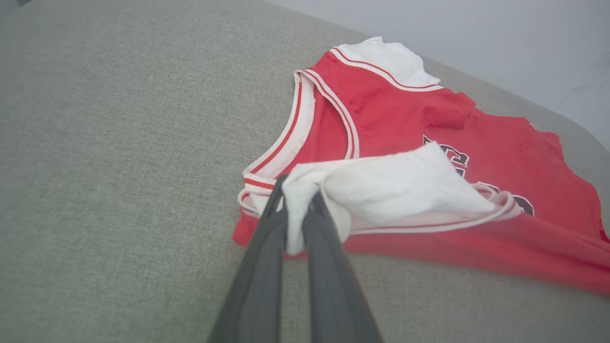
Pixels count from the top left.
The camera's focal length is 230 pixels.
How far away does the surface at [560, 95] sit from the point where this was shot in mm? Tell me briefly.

Maybe 632 millimeters.

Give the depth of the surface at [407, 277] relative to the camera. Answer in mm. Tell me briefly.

The camera is 192 millimeters from the surface at [407, 277].

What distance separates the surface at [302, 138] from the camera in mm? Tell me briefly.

I'd say 220 millimeters.

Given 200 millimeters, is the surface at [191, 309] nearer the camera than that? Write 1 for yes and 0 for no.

1

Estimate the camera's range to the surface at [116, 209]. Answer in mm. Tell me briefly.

That's 159 millimeters.

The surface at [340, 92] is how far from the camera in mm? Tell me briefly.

It's roughly 265 millimeters from the lens.

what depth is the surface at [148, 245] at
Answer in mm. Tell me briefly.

155 millimeters.

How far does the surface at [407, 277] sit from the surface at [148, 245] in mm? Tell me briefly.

Around 197 millimeters.

